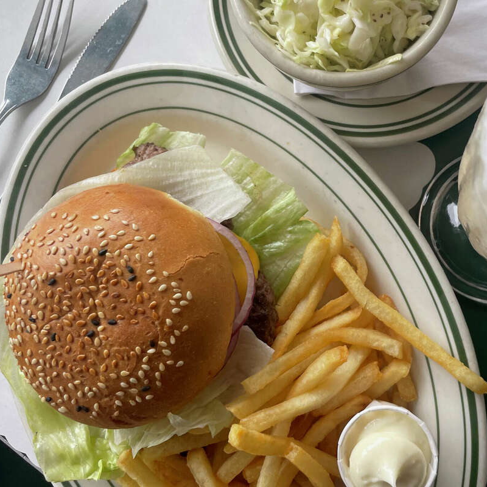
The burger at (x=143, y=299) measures 12.2 cm across.
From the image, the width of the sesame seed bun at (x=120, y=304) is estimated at 10.9 cm.
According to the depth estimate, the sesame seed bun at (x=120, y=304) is 33.9 cm from the camera.
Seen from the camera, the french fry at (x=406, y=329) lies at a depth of 36.5 cm.
